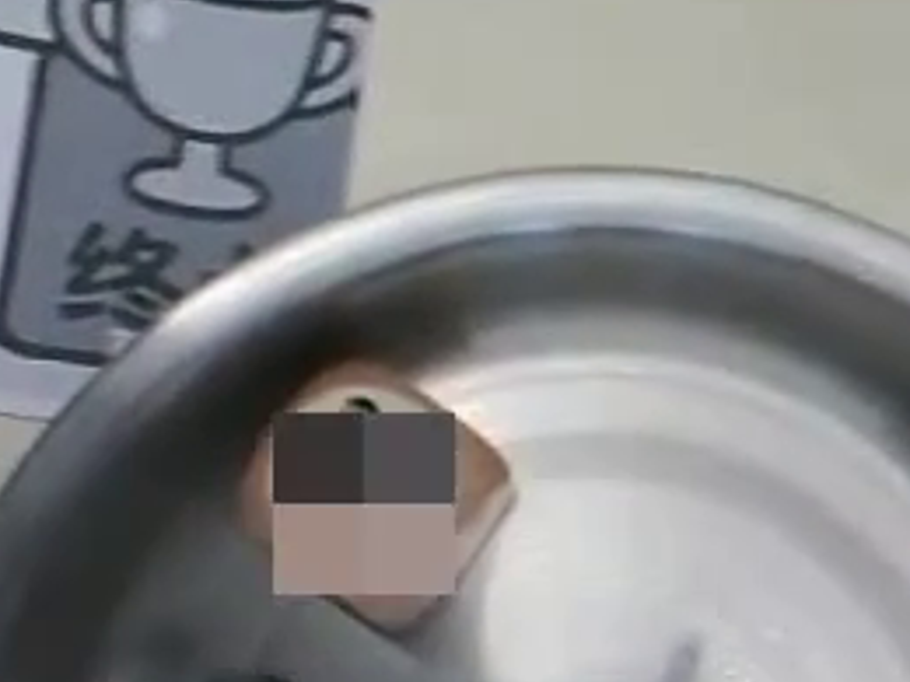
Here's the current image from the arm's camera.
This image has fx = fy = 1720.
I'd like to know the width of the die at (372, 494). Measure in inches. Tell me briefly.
1.3 inches wide.
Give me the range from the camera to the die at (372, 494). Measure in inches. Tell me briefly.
Its depth is about 9.1 inches.
